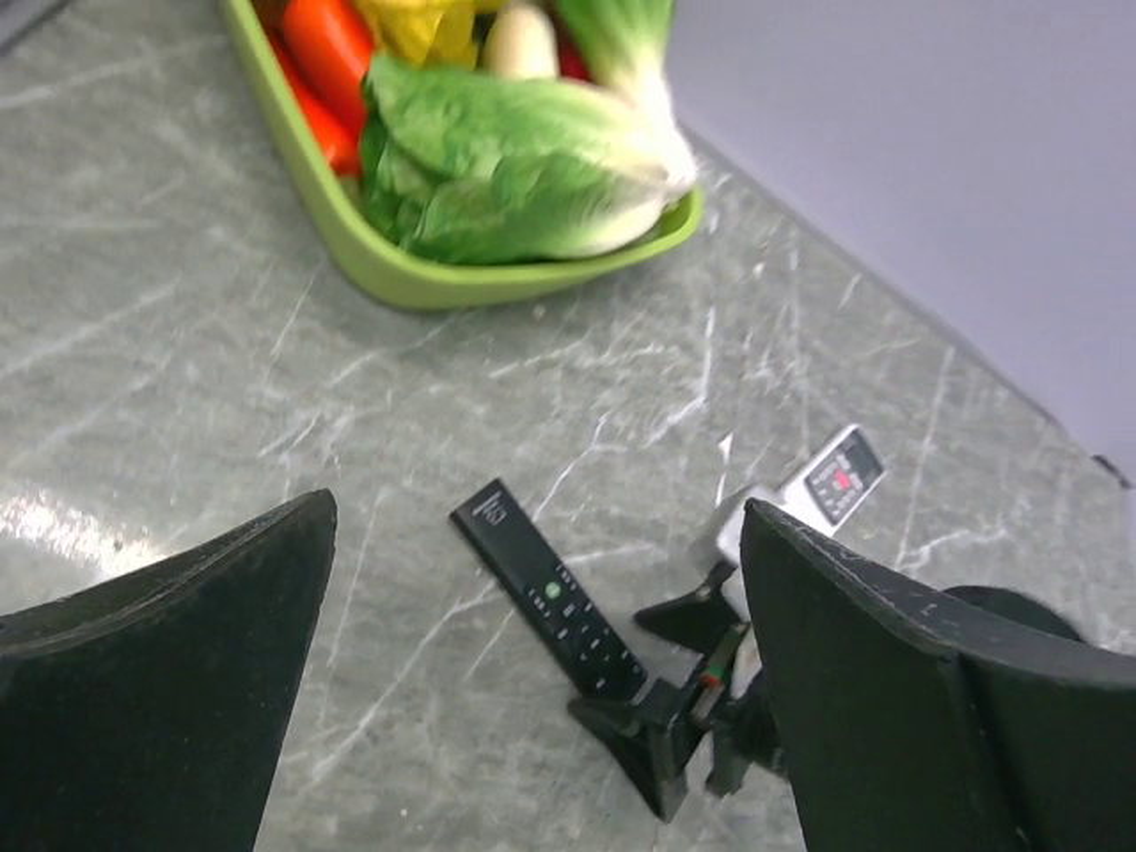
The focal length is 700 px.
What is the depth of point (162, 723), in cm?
8.6
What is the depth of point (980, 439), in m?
0.729
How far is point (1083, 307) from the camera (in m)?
0.713
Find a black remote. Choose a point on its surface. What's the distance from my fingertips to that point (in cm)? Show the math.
Where the fingertips would meet: pixel (538, 513), depth ≈ 14.9 cm
Black remote: pixel (494, 524), depth ≈ 40.0 cm
Forward = object depth - fingertip depth = 40.0 - 14.9 = 25.1 cm
Right of the fingertips ≈ -3.5 cm
Down from the fingertips ≈ 3.6 cm
Distance = √(forward² + right² + down²) = √(25.1² + (-3.5)² + 3.6²) = 25.6 cm
